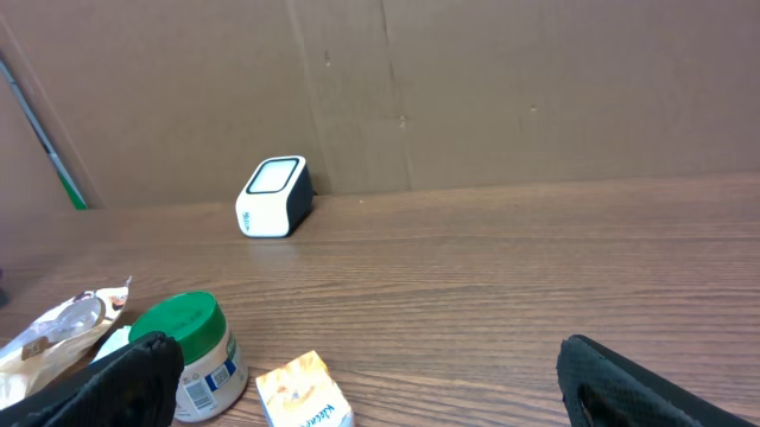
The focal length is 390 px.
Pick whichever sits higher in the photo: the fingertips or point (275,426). The fingertips are higher in the photo.
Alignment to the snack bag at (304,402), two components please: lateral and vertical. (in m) Aiming the tool tip at the snack bag at (304,402) without moving forward requires 0.052 m left and 0.166 m down.
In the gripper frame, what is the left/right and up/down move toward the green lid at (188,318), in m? In the gripper's frame, pointing the fingers straight at the green lid at (188,318) calls for a shift of 0.146 m left and 0.126 m down.
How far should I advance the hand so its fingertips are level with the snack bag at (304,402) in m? In the pointing direction, the distance still to close between the jaws and the snack bag at (304,402) is 0.120 m.
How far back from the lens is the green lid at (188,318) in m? The distance from the camera to the green lid at (188,318) is 0.295 m.
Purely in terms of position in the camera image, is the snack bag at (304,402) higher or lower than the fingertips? The snack bag at (304,402) is lower in the camera image.
